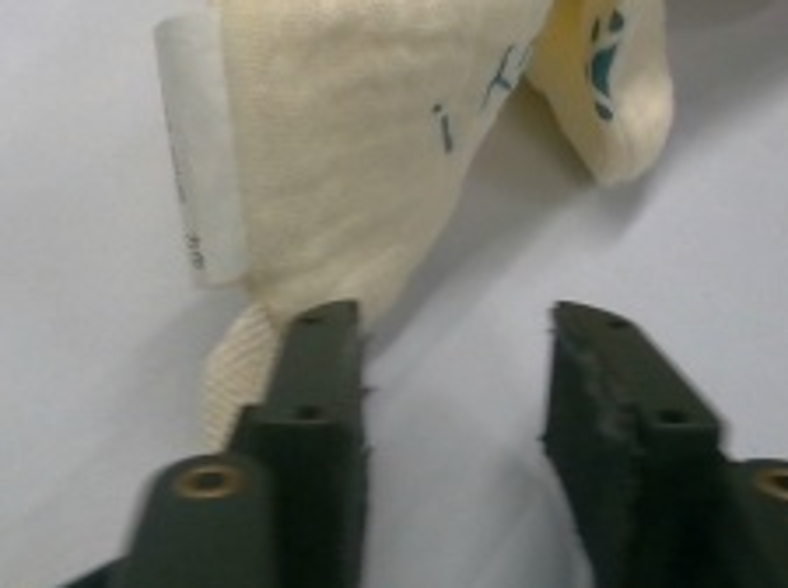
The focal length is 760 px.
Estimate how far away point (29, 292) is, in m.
0.116
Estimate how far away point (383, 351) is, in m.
0.122
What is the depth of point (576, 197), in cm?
14.5
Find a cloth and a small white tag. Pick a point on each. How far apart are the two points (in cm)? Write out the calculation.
Cloth: at (383, 54), depth ≈ 8.8 cm
Small white tag: at (187, 36), depth ≈ 8.1 cm
Gap in the image plane ≈ 2.1 cm
Depth gap = 8.8 - 8.1 = 0.7 cm
Distance = √(gap in the image plane² + depth gap²) = √(2.1² + 0.7²) = 2.2 cm
